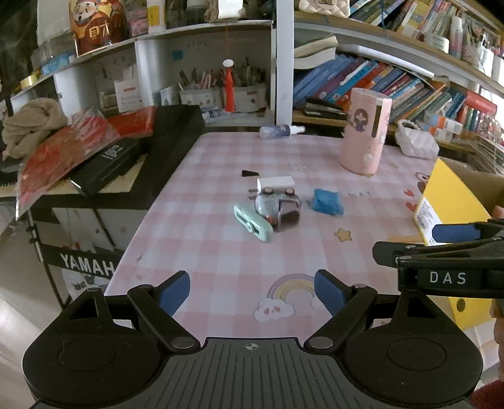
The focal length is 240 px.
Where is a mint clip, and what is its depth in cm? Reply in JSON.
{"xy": [253, 223], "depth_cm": 30.4}
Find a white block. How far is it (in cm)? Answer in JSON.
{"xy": [275, 181], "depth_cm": 34.0}
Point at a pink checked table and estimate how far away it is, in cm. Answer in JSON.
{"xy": [220, 251], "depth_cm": 29.7}
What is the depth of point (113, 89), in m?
0.748
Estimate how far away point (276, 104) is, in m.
0.552
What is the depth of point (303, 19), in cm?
43.6
